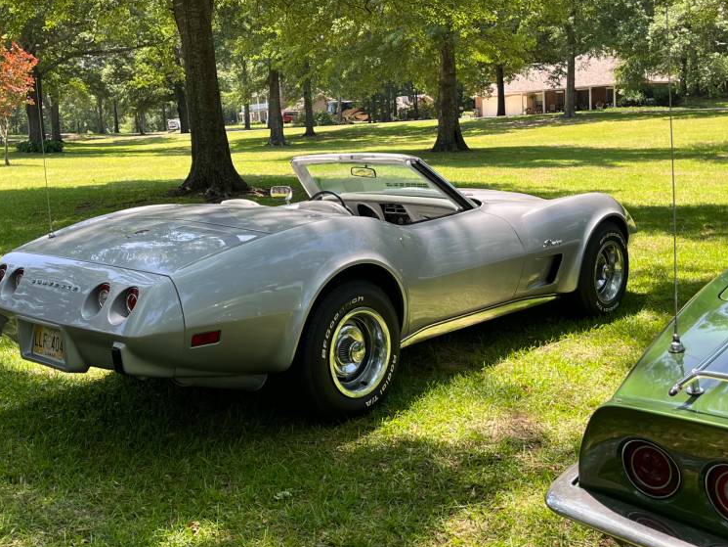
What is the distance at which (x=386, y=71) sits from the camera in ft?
86.4

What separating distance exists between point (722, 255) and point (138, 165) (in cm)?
1818

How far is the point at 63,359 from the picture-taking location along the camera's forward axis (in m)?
3.34

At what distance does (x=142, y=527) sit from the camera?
2980 millimetres

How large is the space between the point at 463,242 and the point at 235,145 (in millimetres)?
32884

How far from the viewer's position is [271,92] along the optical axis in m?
34.8

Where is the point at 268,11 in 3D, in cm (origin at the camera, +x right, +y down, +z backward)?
(-181, -494, -1447)

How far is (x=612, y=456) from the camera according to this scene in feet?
6.99

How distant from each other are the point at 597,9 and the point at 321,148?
19.7 meters

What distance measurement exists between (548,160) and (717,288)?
665 inches

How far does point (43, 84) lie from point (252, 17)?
25.1m

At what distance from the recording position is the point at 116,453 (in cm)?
360

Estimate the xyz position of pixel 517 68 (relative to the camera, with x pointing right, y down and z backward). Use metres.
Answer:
(5.18, -6.96, -26.42)

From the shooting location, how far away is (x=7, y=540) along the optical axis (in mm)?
2915

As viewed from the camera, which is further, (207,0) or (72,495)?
(207,0)

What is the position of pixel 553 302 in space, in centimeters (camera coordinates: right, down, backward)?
(132, 20, -559)

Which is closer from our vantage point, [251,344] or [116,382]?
[251,344]

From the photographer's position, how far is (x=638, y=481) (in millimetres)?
2102

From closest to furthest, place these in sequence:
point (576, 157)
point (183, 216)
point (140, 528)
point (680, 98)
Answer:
1. point (140, 528)
2. point (183, 216)
3. point (576, 157)
4. point (680, 98)

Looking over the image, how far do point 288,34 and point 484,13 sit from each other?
5.58m

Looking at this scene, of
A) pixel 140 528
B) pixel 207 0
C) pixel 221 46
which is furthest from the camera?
pixel 221 46

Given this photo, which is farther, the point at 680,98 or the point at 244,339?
the point at 680,98

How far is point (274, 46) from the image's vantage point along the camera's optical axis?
1074 inches
